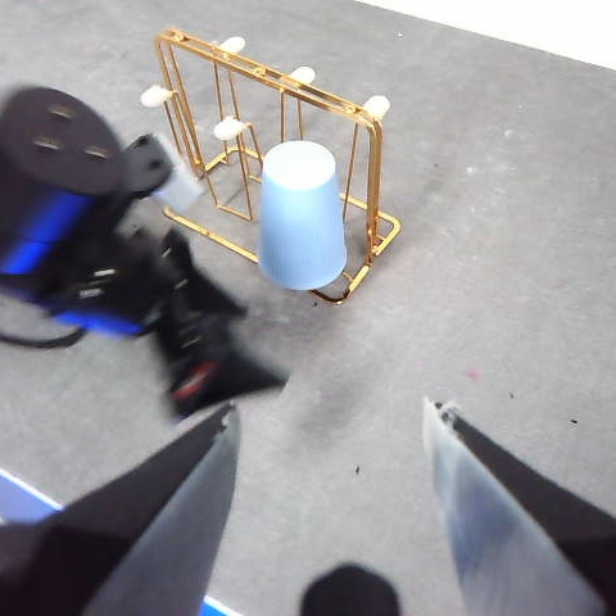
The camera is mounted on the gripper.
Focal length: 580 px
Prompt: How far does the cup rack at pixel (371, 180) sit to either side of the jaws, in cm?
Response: About 2.3cm to the right, I think.

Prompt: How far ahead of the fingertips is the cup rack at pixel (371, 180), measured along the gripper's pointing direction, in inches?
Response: The cup rack at pixel (371, 180): 14.7in.

